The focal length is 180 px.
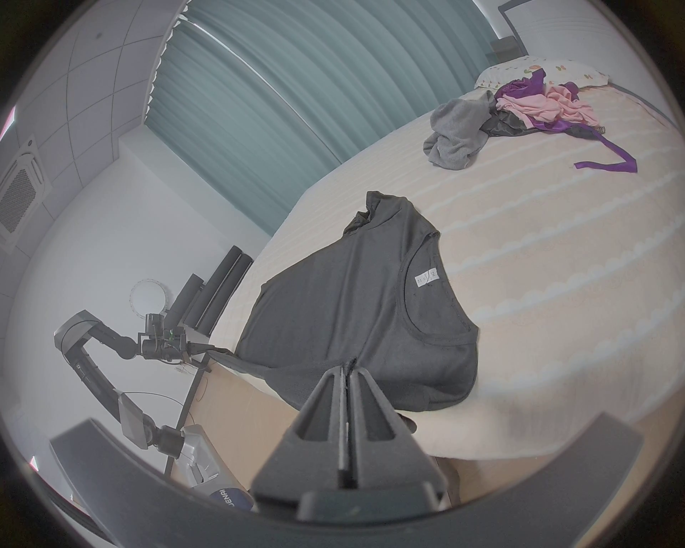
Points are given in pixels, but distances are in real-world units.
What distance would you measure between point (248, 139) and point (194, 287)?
1.795 meters

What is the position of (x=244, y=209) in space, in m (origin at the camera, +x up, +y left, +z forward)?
(0.956, 1.450, 2.465)

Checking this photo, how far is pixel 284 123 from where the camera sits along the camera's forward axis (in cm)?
138.2

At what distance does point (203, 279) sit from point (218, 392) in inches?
54.01

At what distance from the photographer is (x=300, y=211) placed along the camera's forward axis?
1133mm

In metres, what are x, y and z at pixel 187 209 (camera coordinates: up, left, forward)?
(0.848, 2.030, 1.913)

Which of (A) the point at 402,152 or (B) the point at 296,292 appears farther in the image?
(A) the point at 402,152

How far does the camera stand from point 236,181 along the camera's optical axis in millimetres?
2063

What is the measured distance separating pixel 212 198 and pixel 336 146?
191.5 centimetres

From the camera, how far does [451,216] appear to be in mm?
282

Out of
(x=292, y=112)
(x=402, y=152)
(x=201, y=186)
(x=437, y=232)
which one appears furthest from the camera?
(x=201, y=186)

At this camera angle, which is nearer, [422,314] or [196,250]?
[422,314]

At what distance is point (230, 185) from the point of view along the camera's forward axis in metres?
2.129

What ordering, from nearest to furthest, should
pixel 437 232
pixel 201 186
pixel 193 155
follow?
pixel 437 232 < pixel 193 155 < pixel 201 186

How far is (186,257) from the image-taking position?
74.20 inches

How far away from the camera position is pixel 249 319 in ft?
1.879

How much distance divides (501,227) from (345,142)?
1.668m

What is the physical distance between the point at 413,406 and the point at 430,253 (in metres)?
0.213

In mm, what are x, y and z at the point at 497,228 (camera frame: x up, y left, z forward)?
(65, -220, 210)

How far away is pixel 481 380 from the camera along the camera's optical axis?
5.34 inches

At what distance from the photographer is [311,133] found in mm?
1432

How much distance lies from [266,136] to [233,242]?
4.849 feet

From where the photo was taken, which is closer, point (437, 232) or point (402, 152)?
point (437, 232)
